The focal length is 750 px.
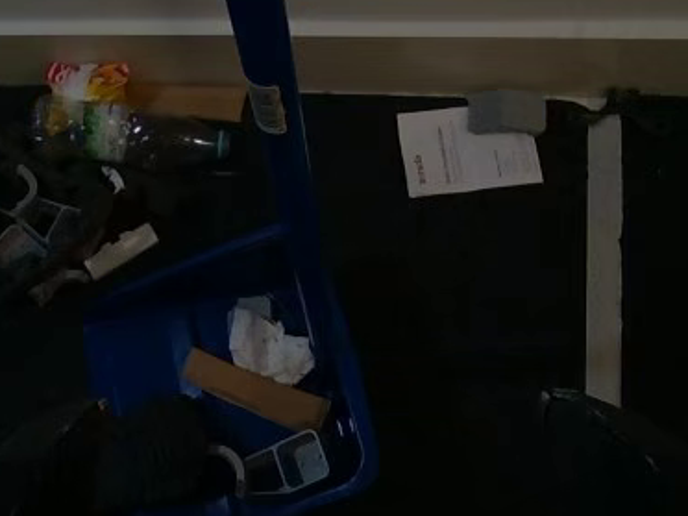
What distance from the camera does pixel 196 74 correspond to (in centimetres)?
78.4

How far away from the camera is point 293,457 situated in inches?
25.35

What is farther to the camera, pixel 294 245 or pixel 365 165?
pixel 365 165

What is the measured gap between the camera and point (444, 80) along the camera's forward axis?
76.7cm

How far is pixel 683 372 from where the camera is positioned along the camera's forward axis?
674mm

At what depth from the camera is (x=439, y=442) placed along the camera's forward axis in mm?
664

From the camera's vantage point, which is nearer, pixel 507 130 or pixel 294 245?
pixel 294 245

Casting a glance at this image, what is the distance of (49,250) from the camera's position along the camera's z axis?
0.712 m

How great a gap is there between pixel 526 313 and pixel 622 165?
17.7 centimetres

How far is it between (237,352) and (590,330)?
316 millimetres

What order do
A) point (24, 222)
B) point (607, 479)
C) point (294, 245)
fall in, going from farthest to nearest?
point (24, 222), point (294, 245), point (607, 479)

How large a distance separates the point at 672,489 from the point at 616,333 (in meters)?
0.642

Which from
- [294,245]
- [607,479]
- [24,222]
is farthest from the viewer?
[24,222]

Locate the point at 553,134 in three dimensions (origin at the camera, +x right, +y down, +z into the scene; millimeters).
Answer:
(203, -120, 768)

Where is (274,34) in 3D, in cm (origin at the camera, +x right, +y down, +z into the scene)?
(-2.5, -7.6, 26.0)

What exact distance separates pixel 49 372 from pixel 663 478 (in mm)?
709

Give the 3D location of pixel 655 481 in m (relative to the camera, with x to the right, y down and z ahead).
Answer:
(0.033, 0.024, 0.084)

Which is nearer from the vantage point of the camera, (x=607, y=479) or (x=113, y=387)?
(x=607, y=479)

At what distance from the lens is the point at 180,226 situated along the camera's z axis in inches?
29.42

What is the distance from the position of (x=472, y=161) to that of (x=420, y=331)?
18.0cm

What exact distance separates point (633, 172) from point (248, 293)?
0.383 meters

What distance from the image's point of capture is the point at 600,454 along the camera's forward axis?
0.313 ft

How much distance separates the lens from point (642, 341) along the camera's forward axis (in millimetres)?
686
